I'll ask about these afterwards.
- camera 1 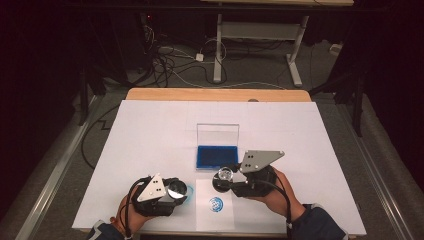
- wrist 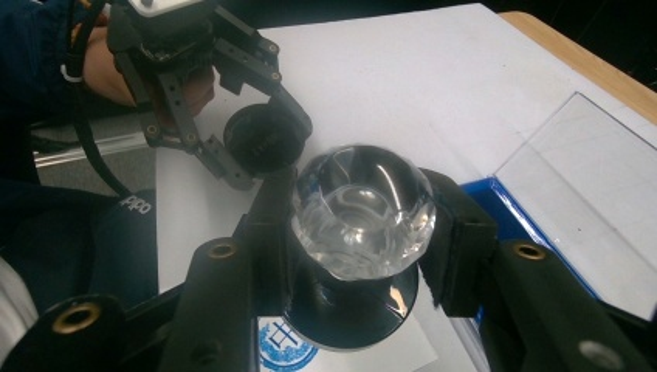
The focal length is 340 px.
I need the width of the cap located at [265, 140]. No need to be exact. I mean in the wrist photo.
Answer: about 49mm
